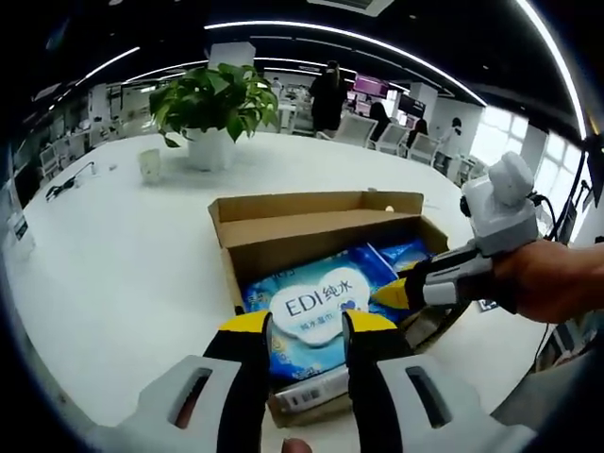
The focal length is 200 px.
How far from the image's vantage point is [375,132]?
2.442 m

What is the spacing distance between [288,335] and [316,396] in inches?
2.65

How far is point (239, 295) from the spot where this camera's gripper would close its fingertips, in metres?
0.050

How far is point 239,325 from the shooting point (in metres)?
0.085

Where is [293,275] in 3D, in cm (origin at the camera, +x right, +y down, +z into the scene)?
(-1.8, 5.5, 21.6)

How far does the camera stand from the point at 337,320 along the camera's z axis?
18.1 centimetres

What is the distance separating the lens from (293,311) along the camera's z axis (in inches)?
7.34

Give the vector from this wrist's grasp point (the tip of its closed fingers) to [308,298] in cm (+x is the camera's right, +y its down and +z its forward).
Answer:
(0.1, 2.6, 7.3)

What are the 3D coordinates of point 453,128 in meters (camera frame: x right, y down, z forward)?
(2.635, -1.756, 2.624)

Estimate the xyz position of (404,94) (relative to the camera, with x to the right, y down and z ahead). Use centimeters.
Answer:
(183.6, -251.0, 293.1)

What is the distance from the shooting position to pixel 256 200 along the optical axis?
1.055 ft

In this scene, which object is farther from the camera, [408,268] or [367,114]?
[367,114]

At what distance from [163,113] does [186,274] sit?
1.200 ft

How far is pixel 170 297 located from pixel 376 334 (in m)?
0.242

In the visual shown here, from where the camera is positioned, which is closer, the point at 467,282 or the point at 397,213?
the point at 467,282

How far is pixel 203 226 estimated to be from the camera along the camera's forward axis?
0.315 metres

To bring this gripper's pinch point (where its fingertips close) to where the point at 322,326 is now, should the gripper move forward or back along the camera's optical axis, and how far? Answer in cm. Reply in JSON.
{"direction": "forward", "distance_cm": 5.2}

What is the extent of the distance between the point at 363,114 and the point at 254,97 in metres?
3.065

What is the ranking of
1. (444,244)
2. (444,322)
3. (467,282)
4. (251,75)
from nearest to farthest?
(467,282) → (444,322) → (444,244) → (251,75)

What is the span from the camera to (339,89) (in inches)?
86.71

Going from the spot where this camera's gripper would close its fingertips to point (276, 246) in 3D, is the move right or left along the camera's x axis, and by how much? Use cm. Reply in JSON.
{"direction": "left", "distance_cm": 2.9}

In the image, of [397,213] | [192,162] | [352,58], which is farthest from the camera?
[352,58]

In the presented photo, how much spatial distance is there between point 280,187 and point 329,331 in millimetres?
369

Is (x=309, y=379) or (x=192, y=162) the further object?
(x=192, y=162)

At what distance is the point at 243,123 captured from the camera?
0.378 m

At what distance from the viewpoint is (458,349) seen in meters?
0.184

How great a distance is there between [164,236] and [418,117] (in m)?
4.291
